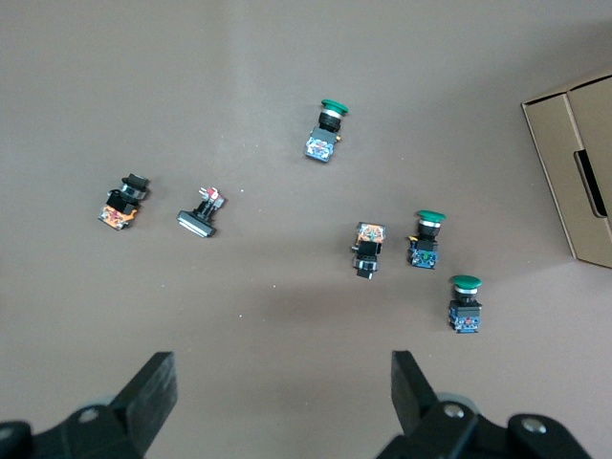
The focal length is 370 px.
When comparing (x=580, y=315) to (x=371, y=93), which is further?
(x=580, y=315)

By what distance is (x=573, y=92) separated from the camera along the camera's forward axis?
0.41 m

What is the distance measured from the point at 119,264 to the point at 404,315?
42.2 cm

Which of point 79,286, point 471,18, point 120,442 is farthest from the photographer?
point 79,286

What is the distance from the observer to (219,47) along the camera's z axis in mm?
494

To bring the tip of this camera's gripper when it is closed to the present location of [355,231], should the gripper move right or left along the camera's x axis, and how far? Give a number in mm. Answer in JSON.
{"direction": "right", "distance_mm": 77}

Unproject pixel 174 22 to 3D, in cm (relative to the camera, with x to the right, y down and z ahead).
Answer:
(-17.9, -27.9, 49.0)

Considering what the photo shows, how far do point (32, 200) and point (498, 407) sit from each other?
75.3 cm

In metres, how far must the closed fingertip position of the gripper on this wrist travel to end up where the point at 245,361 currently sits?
0.42

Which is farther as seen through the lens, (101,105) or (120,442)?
(101,105)

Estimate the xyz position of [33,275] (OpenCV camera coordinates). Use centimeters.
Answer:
(-39.8, 6.5, 53.2)

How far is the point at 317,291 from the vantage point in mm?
537

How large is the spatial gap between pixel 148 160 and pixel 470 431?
1.692 feet

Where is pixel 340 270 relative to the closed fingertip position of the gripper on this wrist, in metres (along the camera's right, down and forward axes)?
(0.058, -0.004, 0.370)

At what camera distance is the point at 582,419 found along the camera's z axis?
565mm

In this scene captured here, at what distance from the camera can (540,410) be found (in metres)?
0.56

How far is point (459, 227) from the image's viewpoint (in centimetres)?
52.6

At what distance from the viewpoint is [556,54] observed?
497 mm

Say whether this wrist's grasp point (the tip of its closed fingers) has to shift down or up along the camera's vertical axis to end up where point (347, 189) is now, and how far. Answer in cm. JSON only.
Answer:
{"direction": "up", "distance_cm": 11.7}

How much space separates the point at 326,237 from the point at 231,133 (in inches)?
7.69

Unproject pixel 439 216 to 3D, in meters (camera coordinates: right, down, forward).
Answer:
(0.177, -0.020, 0.500)

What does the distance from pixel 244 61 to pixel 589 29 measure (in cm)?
46.5

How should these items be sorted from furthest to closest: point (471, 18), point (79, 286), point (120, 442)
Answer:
point (79, 286) → point (471, 18) → point (120, 442)

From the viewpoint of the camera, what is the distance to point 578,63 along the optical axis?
19.61 inches

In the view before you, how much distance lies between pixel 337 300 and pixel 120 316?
0.32 meters

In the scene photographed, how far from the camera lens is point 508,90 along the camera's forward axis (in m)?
0.50

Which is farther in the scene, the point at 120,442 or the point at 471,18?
the point at 471,18
